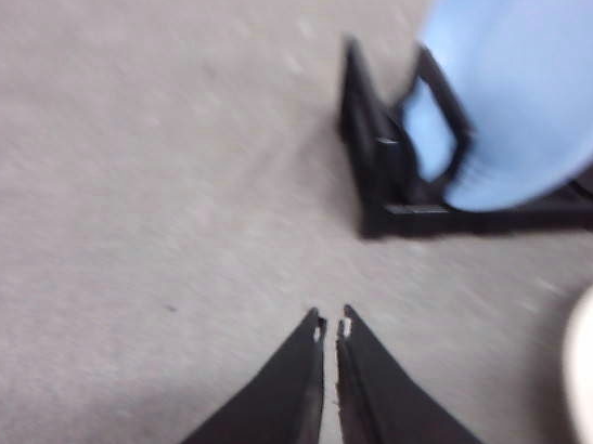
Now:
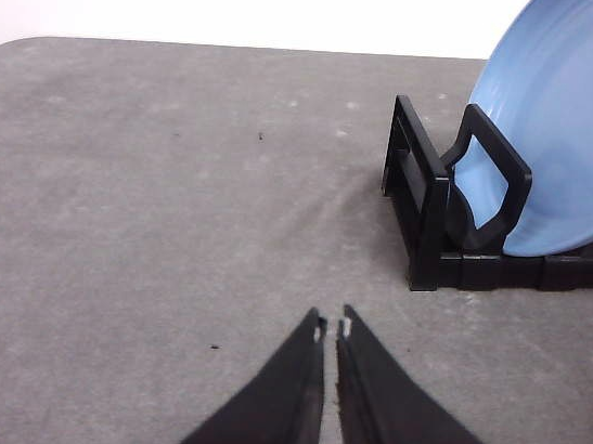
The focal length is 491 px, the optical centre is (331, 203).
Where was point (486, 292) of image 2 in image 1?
[432, 243]
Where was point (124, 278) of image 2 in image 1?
[76, 241]
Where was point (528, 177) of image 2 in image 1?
[474, 135]
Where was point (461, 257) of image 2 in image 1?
[409, 211]
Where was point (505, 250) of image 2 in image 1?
[453, 204]
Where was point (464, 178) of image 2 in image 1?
[414, 124]
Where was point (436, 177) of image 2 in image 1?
[383, 139]
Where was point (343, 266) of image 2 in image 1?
[296, 220]
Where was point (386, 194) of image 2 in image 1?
[341, 140]
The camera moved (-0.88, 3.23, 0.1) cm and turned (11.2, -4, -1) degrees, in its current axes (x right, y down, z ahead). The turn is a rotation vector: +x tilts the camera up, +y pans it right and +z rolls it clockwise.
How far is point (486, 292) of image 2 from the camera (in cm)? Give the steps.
Same point in image 1: (432, 243)
Lens distortion: small
Without the rotation = (432, 243) rotated by (-11.2, 4, 1) degrees = (471, 346)
Disparity in y = 346 - 292 = 54 px
Pixels from centre = 346 - 203 = 143 px
Depth = (focal length * move down - pixels from centre * move ahead) / disparity = (491 * 3.23 - 143 * 0.1) / 54 = (1585.93 - 14.3) / 54 = 1571.63 / 54 = 29.1 cm
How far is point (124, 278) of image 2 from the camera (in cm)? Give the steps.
Same point in image 1: (76, 241)
Lens distortion: small
Without the rotation = (76, 241) rotated by (-11.2, 4, 1) degrees = (109, 333)
Disparity in y = 333 - 278 = 55 px
Pixels from centre = 333 - 203 = 130 px
Depth = (focal length * move down - pixels from centre * move ahead) / disparity = (491 * 3.23 - 130 * 0.1) / 55 = (1585.93 - 13) / 55 = 1572.93 / 55 = 28.6 cm
